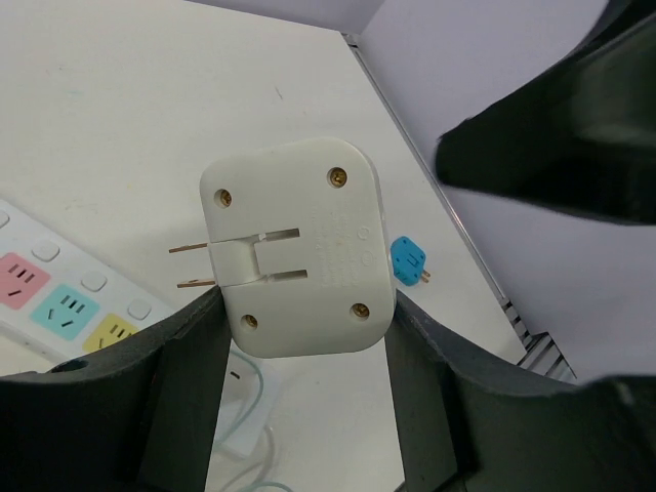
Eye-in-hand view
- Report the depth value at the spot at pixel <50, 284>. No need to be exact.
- 30 centimeters
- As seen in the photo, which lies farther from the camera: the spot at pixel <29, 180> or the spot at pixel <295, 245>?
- the spot at pixel <29, 180>
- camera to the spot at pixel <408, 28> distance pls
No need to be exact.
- 77 centimeters
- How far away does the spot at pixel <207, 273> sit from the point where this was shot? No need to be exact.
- 41 centimeters
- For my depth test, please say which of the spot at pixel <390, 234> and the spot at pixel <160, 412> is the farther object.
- the spot at pixel <390, 234>
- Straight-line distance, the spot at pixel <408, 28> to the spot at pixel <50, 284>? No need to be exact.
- 75 centimeters
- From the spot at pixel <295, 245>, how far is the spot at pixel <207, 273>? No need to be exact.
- 32 centimeters
